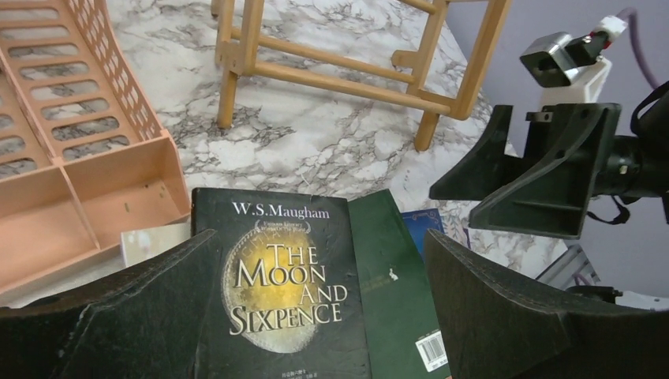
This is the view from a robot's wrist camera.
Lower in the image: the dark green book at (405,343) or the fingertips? The dark green book at (405,343)
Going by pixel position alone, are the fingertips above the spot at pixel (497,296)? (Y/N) Y
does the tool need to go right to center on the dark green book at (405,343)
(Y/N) Y
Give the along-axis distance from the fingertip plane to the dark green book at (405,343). Roughly 2.9 cm
